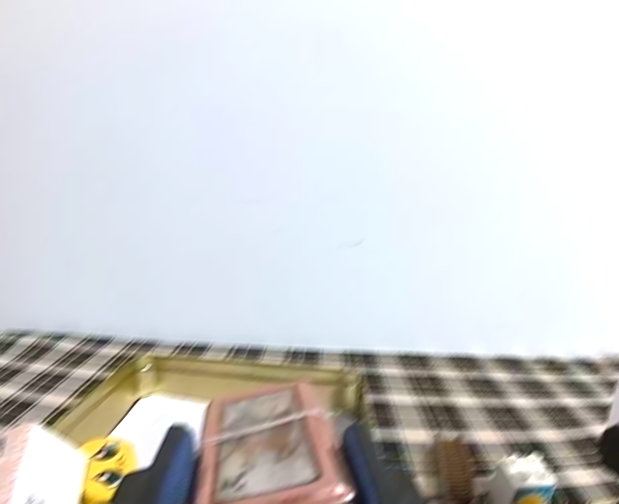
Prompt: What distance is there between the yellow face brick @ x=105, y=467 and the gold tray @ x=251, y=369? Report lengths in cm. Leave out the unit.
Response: 16

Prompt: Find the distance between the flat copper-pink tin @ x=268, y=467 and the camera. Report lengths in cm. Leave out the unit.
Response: 9

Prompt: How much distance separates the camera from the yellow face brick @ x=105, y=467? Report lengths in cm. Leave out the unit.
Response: 19

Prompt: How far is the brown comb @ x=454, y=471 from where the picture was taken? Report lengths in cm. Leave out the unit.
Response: 24

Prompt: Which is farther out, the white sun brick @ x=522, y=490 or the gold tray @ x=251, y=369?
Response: gold tray

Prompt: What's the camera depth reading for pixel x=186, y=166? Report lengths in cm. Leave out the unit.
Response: 48

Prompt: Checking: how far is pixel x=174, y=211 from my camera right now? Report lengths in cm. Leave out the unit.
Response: 48

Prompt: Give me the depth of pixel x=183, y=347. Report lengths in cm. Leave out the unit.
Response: 48

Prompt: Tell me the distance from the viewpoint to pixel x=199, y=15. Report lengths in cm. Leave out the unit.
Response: 45

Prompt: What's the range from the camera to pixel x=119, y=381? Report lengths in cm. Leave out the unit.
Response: 29

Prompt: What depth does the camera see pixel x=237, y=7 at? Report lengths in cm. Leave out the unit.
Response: 45

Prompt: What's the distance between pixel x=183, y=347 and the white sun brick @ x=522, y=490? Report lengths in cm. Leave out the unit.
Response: 41

